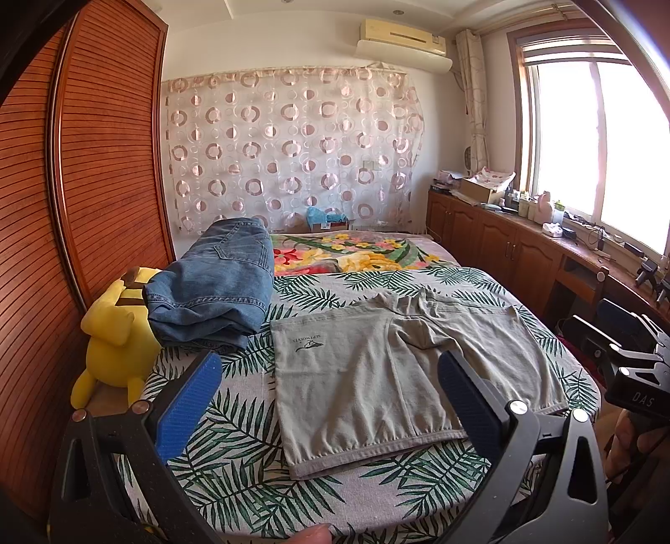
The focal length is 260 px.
Measure the floral blanket at pixel column 356, row 251 to the yellow plush toy at pixel column 113, row 335, straight line. Report lengths in meters. Reply in plain English.

I'd say 1.1 m.

Compared to the yellow plush toy at pixel column 113, row 335, how much farther from the lens is the spot at pixel column 303, row 265? Report lengths in meters. Reply in plain English.

Around 0.7 m, I think.

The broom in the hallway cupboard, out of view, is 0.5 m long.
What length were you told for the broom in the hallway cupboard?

0.5 m

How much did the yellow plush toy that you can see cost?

Can't tell from the photo

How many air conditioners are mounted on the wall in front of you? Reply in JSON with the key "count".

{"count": 1}

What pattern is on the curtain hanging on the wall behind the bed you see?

Circles and rings

Guess how far the floral blanket at pixel column 356, row 251 is from the lens. Report lengths in meters. Reply in plain English.

I'd estimate 1.3 m.

